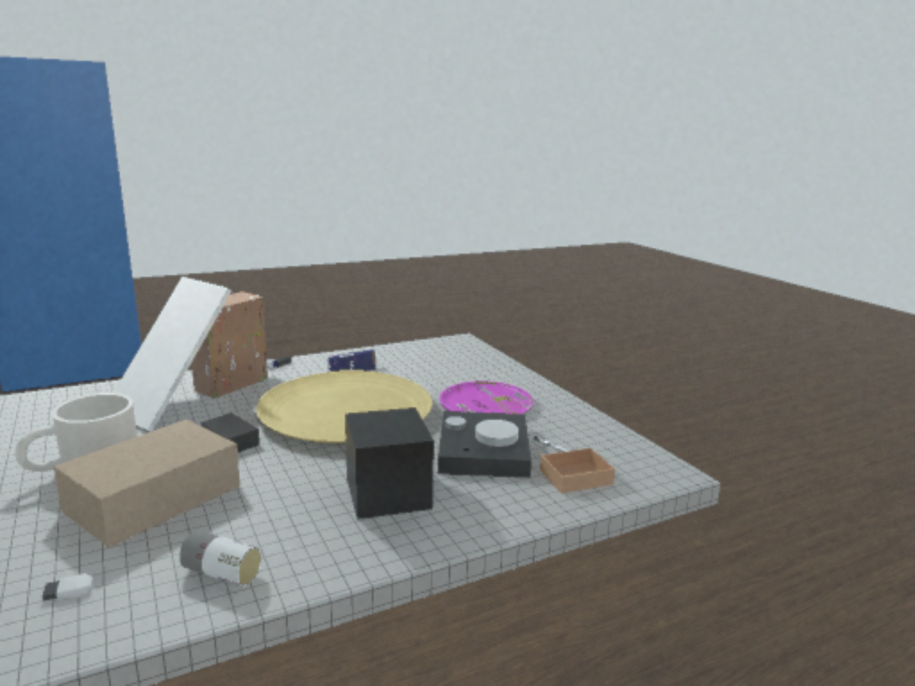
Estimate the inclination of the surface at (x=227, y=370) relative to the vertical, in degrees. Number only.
0
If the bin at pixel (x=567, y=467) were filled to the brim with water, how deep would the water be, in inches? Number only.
0.7
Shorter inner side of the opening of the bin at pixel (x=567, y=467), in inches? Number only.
2.0
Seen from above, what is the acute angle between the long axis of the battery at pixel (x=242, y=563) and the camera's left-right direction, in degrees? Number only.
22
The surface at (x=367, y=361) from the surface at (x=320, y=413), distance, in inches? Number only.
7.0
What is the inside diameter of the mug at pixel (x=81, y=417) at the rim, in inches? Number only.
2.8
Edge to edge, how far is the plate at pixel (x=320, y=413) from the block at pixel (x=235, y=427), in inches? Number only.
0.6
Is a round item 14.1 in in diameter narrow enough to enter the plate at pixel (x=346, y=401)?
nope
